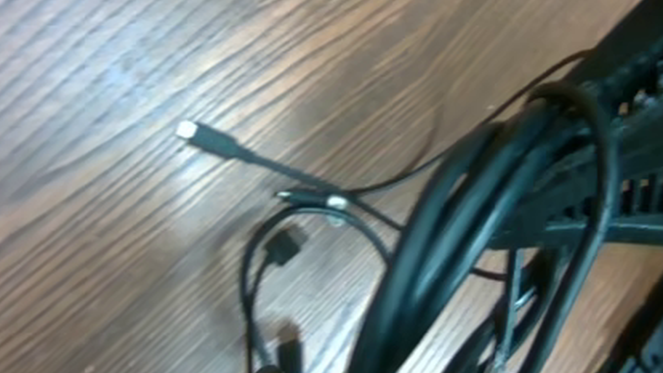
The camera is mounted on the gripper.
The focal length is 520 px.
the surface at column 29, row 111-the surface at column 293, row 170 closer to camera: the surface at column 29, row 111
